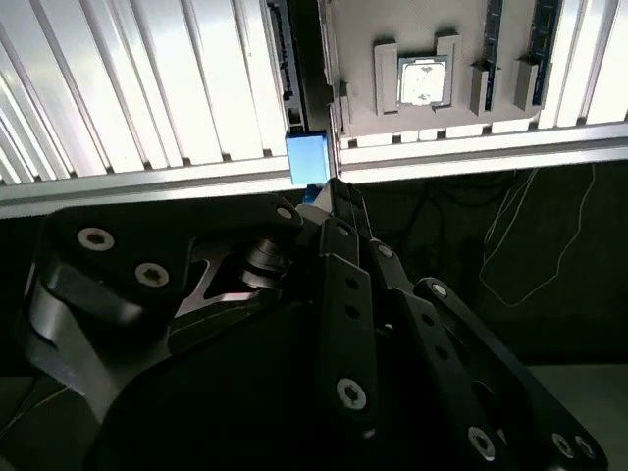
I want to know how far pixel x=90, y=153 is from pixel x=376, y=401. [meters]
0.391m
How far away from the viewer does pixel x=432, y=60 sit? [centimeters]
29.6cm
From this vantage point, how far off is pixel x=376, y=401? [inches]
2.6in
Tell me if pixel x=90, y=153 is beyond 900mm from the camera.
no
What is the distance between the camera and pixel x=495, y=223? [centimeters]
135.4cm
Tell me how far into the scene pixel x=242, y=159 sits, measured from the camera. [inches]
14.5in
